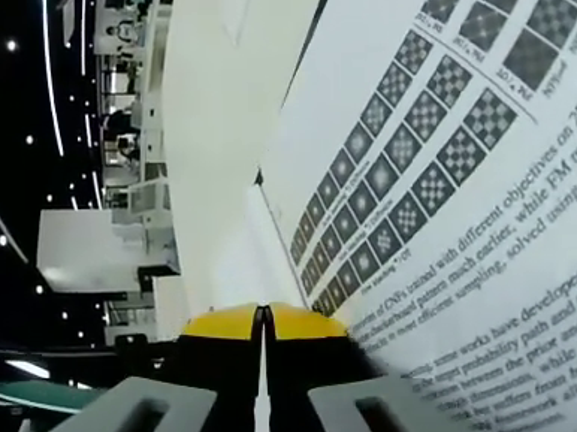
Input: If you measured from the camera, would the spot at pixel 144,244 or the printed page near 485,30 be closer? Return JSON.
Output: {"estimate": "printed page near 485,30"}
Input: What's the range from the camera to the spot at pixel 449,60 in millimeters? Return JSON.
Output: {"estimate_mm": 61}
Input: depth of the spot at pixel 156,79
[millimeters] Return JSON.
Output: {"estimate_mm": 2170}
